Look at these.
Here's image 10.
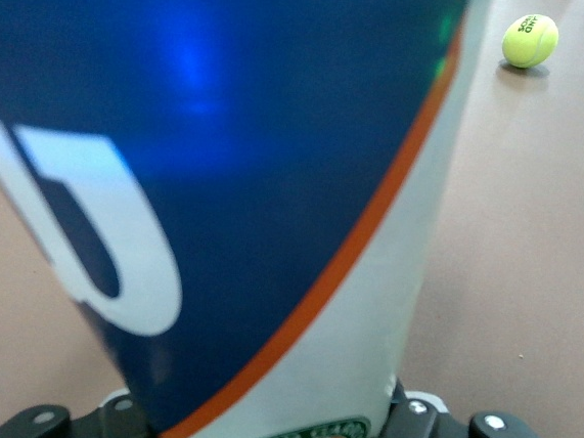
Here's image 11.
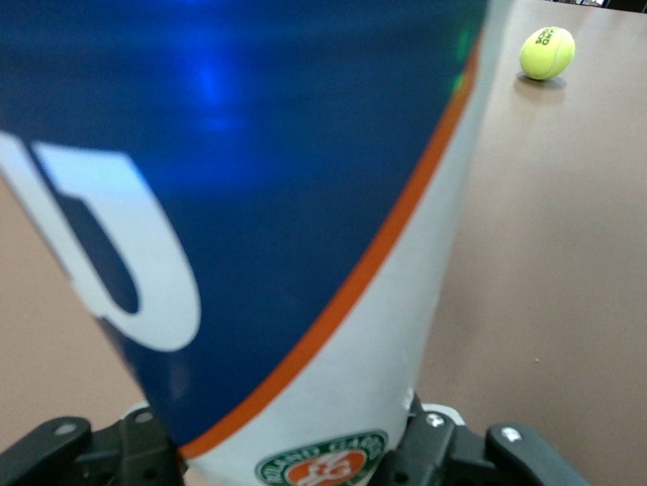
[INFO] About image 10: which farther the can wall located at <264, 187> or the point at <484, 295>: point at <484, 295>
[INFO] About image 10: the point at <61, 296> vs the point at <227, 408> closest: point at <227, 408>
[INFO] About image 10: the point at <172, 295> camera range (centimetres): 5.6
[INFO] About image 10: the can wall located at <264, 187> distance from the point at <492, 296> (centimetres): 25.9
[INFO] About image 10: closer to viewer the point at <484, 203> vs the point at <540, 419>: point at <540, 419>
